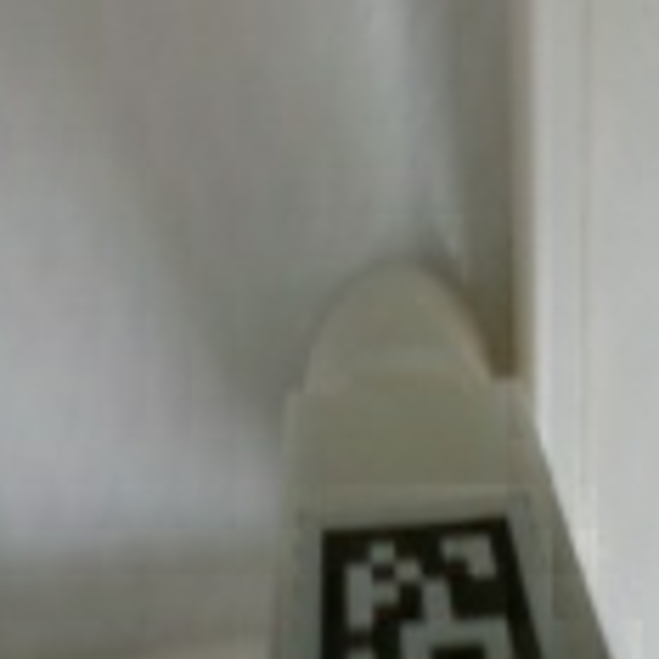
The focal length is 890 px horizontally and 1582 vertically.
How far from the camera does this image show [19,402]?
154 mm

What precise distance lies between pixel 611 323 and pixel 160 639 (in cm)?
8.6

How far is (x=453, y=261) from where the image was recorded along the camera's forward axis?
0.485 feet

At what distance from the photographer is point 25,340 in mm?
153

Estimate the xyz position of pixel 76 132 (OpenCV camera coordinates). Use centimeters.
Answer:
(-4.0, -1.8, 14.7)

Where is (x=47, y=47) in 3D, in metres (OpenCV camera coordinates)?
(-0.044, -0.025, 0.145)

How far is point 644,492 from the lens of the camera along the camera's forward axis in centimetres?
12.3

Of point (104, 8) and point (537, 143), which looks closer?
point (537, 143)

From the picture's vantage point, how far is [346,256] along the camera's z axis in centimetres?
14.8

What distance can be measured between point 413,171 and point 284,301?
2.5 centimetres

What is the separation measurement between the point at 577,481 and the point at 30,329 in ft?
0.30

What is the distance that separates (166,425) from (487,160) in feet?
0.20

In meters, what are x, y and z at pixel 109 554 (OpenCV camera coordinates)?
(-0.039, 0.022, 0.158)

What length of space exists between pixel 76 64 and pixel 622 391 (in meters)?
0.09

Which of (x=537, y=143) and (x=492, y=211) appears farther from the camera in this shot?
(x=492, y=211)

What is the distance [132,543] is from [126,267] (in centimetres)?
2.8

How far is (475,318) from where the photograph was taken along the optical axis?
14.8 cm

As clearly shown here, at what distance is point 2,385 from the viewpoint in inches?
6.06

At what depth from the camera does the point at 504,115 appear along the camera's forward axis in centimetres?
14.4

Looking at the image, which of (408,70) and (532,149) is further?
(408,70)

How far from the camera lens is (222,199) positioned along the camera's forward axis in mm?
148
